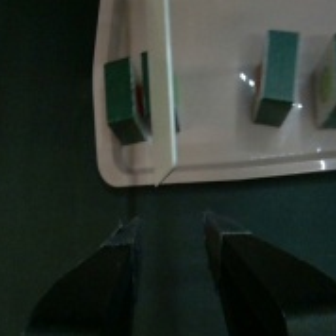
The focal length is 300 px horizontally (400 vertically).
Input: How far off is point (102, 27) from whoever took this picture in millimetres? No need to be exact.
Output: 276 mm.
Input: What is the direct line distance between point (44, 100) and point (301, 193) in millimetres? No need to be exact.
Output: 237 mm.
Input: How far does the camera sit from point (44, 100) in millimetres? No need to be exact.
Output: 284 mm.
